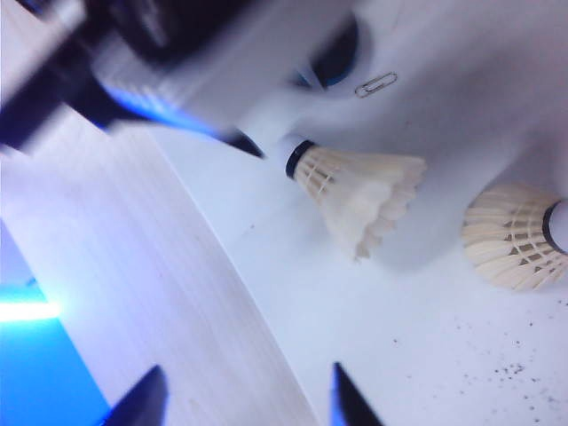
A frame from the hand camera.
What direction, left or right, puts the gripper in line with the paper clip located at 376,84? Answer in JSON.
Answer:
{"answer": "right"}
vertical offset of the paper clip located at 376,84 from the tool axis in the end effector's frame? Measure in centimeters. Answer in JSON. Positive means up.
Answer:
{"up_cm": 1.4}
